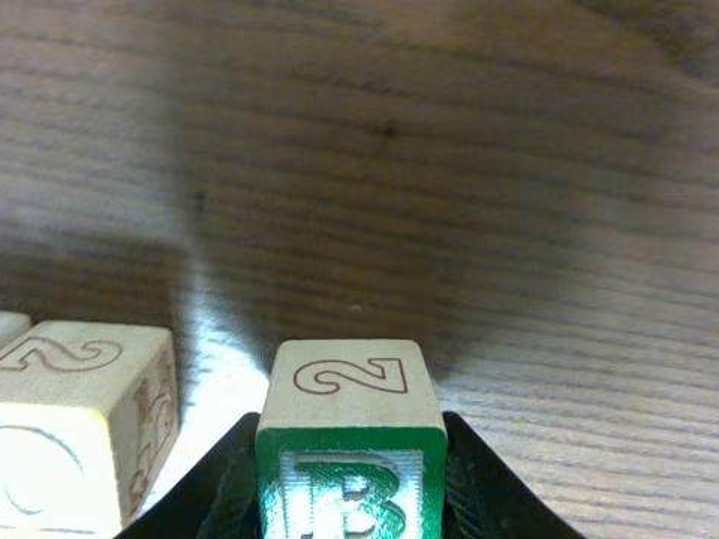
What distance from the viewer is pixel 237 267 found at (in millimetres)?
99

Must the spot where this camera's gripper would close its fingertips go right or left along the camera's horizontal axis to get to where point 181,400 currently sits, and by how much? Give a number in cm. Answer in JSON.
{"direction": "left", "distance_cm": 3.6}

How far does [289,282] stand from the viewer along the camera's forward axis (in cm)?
10.0

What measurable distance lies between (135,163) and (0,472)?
0.058m

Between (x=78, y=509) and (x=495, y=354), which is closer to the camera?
(x=78, y=509)

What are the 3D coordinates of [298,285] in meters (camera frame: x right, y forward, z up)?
(-0.013, 0.100, -0.003)

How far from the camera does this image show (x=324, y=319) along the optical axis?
10.3cm

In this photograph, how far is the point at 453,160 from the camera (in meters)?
0.093

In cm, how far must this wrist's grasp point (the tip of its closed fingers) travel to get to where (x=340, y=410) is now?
2.0

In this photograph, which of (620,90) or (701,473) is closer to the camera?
(620,90)

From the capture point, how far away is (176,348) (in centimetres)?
10.4

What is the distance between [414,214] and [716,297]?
0.066m

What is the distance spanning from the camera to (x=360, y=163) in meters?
0.093

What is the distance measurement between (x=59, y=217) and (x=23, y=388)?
34 mm

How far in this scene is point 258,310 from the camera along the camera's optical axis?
0.102 metres

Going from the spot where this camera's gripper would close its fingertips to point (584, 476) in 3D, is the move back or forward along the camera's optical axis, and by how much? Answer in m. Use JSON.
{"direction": "forward", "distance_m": 0.022}

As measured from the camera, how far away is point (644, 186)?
95mm

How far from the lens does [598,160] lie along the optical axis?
93mm

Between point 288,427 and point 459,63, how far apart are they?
0.225ft

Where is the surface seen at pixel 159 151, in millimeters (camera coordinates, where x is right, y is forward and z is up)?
(-38, 91, 22)

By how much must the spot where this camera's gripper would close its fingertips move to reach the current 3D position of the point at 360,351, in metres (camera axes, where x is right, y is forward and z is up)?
(0.004, 0.003, 0.017)

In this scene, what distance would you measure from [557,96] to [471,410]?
2.67 inches

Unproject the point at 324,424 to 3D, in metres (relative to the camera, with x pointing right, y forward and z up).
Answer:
(-0.006, 0.075, -0.024)

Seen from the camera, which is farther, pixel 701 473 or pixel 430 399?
pixel 701 473

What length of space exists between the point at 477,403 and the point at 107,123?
0.096 meters
